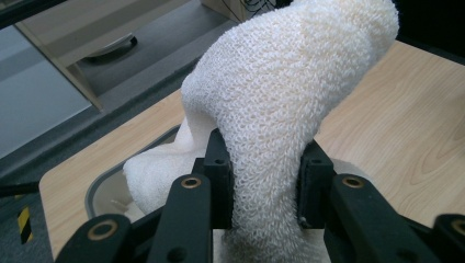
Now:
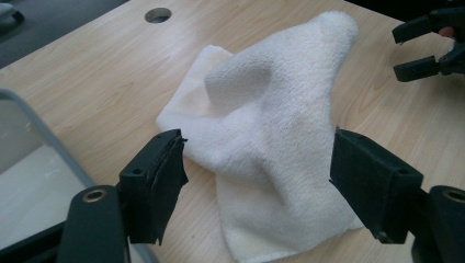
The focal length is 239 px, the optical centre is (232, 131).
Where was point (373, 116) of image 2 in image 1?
[450, 163]
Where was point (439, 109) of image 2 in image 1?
out of view
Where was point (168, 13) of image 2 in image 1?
hidden
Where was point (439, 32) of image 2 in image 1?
out of view
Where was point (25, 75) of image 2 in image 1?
[177, 105]
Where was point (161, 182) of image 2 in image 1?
on the gripper
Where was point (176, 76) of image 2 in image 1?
hidden
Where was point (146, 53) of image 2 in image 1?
hidden
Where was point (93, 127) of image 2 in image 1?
hidden
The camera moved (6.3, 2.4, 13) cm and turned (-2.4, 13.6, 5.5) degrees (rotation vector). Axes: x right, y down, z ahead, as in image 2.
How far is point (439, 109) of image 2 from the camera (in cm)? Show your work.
Same point in image 1: out of view, so can't triangulate
Depth by eye ≈ 30.7 cm
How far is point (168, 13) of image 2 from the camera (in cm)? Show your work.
Same point in image 1: hidden, so can't triangulate
Depth by eye ≈ 43.8 cm
